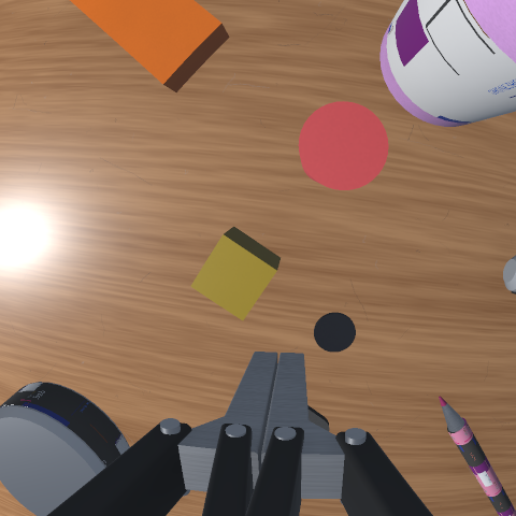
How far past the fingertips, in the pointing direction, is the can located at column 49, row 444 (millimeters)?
7 mm.
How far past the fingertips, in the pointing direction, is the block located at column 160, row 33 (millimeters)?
22 mm.
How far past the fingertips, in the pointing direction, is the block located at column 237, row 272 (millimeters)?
19 mm.
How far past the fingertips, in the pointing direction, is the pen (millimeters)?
37 mm.
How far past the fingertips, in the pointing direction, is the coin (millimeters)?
42 mm.
